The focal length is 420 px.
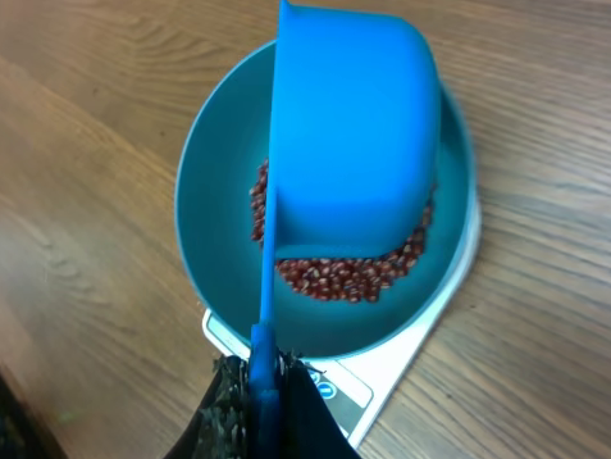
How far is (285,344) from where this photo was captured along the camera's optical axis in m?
0.221

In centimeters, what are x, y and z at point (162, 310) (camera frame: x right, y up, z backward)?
(-13.7, -7.7, -38.6)

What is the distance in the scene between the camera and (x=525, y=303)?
0.819ft

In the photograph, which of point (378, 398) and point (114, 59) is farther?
point (114, 59)

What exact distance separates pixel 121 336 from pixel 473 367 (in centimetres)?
32.8

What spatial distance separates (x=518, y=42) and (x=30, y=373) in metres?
0.597

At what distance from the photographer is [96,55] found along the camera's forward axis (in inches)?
18.18

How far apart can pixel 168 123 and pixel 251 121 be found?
17.3 cm

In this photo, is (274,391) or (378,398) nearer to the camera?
(274,391)

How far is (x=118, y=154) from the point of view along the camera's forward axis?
1.416 feet

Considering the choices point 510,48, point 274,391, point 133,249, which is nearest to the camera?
point 274,391

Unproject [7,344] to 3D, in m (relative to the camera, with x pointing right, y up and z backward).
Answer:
(-0.393, -0.151, -0.517)

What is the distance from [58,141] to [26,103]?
4.11 inches

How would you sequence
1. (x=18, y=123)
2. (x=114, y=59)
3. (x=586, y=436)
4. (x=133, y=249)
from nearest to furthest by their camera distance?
1. (x=586, y=436)
2. (x=133, y=249)
3. (x=114, y=59)
4. (x=18, y=123)

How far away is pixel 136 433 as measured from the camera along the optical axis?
1.290ft

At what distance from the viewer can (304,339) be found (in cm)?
22.6

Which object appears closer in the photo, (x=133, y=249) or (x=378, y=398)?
(x=378, y=398)

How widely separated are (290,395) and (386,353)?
203 mm

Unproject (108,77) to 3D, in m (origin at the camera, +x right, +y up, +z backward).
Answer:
(-0.221, 0.171, -0.449)

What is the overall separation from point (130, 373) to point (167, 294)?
0.095m

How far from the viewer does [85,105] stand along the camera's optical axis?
1.525 ft

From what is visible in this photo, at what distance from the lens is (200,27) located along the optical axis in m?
0.387

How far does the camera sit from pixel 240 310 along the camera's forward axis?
0.783 ft
